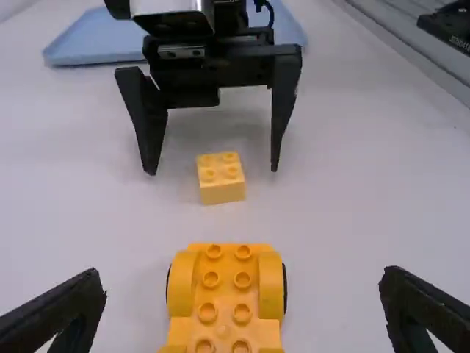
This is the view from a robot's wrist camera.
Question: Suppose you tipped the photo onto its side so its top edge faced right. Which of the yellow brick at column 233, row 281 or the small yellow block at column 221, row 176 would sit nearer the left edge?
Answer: the yellow brick

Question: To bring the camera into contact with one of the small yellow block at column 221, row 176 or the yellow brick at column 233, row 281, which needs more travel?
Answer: the small yellow block

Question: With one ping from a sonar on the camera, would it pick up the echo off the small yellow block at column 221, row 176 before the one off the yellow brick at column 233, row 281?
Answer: no

